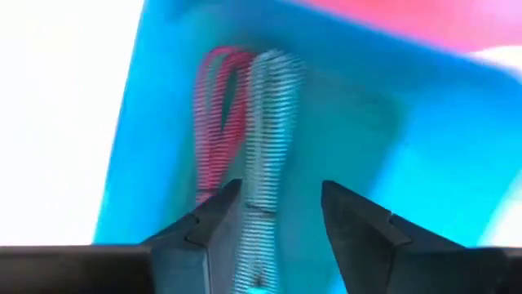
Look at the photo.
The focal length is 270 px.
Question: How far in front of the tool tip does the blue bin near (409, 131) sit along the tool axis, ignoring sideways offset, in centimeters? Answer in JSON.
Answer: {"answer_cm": 3.2}

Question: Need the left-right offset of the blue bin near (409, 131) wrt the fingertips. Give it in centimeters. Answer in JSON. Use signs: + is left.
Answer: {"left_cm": -6.5}

